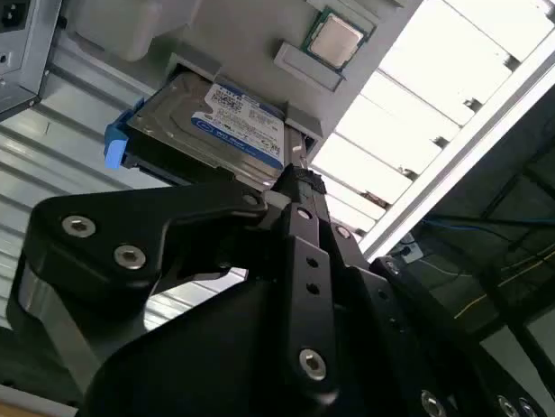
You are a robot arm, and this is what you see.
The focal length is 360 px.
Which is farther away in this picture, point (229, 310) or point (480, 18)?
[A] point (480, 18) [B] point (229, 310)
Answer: A
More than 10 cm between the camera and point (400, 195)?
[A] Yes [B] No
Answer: A
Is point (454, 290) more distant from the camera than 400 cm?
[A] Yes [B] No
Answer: B
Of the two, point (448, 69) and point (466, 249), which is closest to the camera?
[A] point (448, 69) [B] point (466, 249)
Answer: A
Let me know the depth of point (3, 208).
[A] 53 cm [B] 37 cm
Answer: B
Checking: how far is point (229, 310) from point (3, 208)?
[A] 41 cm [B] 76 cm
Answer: A
